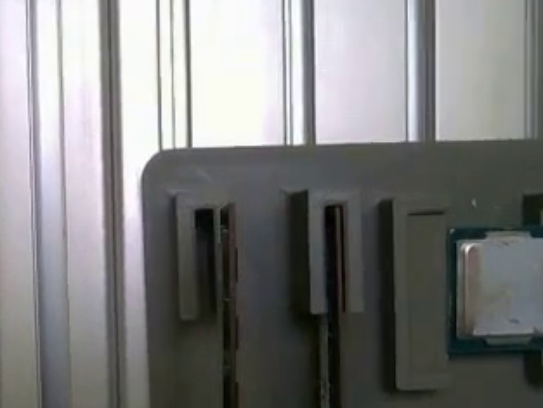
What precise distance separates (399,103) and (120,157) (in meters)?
0.089

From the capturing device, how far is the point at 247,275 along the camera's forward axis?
206 mm

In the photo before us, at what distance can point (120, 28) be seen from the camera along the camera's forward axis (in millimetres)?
212

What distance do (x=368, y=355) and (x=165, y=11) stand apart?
0.123 meters

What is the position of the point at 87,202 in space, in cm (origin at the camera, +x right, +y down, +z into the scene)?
(-5.6, -0.1, 20.7)

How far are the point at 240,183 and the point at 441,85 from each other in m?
0.072

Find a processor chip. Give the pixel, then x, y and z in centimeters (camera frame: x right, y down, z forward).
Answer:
(505, 290), at (6.8, 2.6, 21.0)

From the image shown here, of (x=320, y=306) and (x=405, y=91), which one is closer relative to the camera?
(x=320, y=306)

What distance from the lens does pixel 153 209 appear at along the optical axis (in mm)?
204

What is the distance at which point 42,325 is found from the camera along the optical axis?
0.202 metres

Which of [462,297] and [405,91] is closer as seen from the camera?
[462,297]

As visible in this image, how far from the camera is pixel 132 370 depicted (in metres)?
0.205

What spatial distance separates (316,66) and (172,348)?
0.098 meters

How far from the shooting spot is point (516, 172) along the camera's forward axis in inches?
8.85

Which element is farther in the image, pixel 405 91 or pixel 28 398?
pixel 405 91

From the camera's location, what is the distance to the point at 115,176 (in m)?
0.209

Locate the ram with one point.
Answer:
[228, 358]

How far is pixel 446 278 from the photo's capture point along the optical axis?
0.683 ft

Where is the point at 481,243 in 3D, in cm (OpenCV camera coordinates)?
(6.0, 1.2, 20.8)
